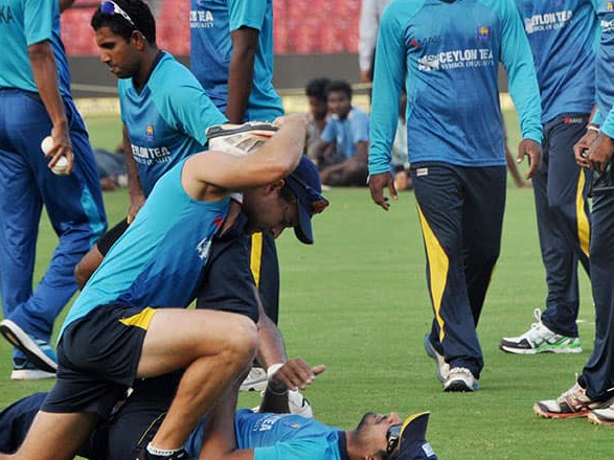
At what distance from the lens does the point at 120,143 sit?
47757 mm

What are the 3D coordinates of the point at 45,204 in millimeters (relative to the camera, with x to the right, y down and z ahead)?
(-1453, -142, 19053)

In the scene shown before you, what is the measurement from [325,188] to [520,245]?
468 inches

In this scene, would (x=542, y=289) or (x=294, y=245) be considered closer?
(x=542, y=289)

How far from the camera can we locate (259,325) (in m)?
12.9

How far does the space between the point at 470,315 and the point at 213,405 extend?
16.7 ft

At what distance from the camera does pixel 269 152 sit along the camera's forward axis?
11716mm

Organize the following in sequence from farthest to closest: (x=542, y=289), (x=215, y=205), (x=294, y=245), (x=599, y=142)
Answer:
1. (x=294, y=245)
2. (x=542, y=289)
3. (x=599, y=142)
4. (x=215, y=205)

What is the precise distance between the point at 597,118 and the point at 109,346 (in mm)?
3908

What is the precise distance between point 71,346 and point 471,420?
136 inches

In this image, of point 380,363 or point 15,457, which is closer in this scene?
point 15,457

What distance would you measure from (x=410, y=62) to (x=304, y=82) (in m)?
53.6

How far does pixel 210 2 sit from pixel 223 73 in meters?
0.37

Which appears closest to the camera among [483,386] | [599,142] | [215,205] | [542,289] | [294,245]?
[215,205]

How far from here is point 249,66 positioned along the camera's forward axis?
16992 mm

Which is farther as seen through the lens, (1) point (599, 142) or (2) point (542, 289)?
(2) point (542, 289)

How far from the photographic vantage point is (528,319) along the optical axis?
21.6m

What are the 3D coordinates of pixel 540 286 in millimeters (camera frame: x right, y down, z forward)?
(1671, 408, 24594)

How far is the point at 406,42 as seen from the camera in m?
17.4

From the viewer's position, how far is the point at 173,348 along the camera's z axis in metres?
11.8

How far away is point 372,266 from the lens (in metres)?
27.5

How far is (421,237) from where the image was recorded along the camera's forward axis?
31.3m

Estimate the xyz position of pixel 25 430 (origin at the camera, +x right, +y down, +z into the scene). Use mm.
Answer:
(-1028, 732, 12540)
